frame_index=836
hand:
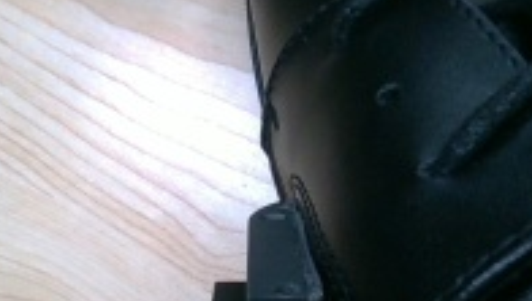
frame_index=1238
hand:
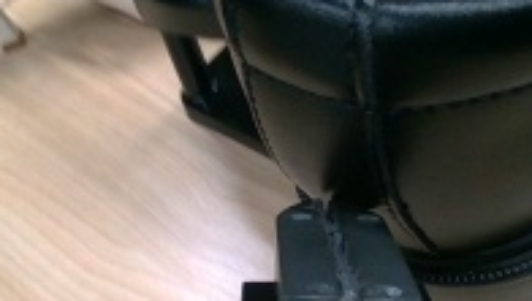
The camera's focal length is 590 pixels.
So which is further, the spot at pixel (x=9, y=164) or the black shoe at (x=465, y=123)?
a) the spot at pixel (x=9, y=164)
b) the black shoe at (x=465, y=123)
a
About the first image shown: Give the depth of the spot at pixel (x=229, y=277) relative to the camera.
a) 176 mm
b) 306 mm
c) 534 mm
a
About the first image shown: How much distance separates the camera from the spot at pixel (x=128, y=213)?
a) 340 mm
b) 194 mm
b
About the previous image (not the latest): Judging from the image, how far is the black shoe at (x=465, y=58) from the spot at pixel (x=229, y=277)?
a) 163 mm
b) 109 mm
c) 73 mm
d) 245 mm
b
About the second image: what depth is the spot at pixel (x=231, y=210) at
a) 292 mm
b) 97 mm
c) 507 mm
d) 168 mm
a
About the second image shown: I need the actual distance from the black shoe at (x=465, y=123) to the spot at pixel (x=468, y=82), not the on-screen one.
8 mm.
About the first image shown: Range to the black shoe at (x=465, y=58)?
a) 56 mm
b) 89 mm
b
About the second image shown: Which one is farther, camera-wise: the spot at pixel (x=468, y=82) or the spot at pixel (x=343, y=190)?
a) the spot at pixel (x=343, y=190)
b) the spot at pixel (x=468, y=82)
a
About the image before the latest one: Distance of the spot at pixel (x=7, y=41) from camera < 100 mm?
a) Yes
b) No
b
